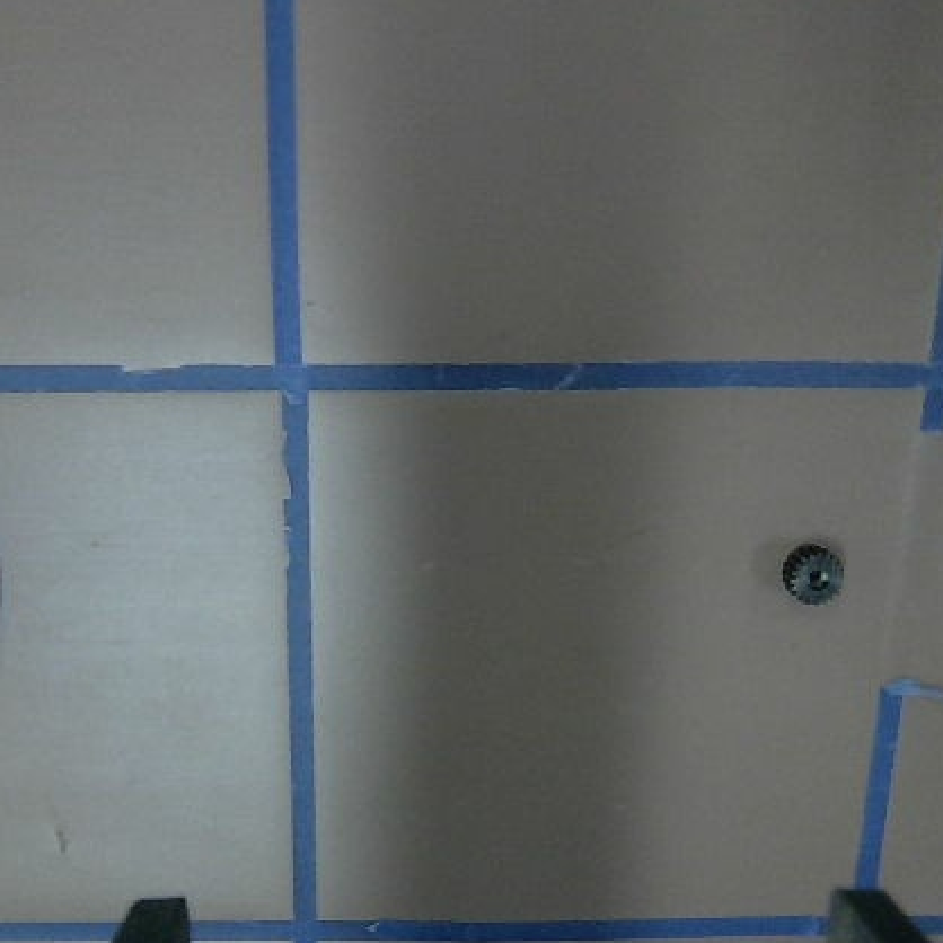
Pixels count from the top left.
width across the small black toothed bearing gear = 2.3 centimeters
